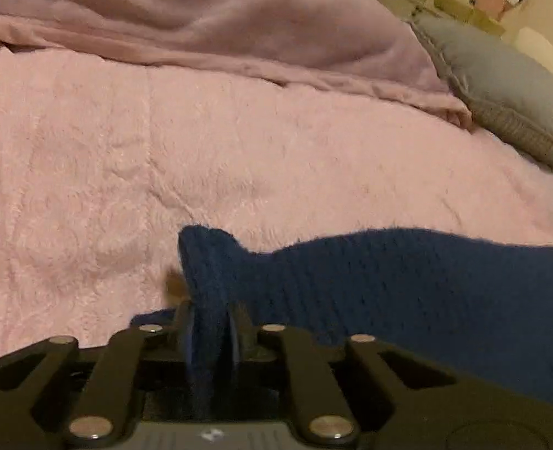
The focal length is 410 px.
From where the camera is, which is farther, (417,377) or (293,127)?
(293,127)

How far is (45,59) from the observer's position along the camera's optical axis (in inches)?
10.41

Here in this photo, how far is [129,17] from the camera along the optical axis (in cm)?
31.4

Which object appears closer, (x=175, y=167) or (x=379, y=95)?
(x=175, y=167)

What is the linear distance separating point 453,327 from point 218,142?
0.615 ft

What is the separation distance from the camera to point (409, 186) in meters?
0.35

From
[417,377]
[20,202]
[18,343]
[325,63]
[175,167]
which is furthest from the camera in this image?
[325,63]

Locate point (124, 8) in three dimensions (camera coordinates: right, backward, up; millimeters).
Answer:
(-128, -310, 192)

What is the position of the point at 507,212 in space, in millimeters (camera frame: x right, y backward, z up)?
(257, -406, 11)

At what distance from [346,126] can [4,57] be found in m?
0.31

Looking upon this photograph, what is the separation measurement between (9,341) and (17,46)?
26.0 centimetres

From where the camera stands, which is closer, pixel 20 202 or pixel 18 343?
pixel 18 343

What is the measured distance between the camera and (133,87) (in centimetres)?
28.1

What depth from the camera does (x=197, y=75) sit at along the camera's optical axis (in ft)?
1.10

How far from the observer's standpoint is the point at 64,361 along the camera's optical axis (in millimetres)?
79

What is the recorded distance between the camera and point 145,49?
0.32 metres

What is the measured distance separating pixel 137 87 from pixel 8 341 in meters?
0.22

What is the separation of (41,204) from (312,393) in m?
0.16

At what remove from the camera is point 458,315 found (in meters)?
0.20

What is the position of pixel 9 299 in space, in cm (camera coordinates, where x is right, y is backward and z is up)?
(-10.3, -13.4, -3.0)

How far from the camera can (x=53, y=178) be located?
0.19 m

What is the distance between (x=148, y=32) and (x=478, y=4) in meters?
1.72

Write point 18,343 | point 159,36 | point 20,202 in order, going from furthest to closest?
point 159,36, point 20,202, point 18,343
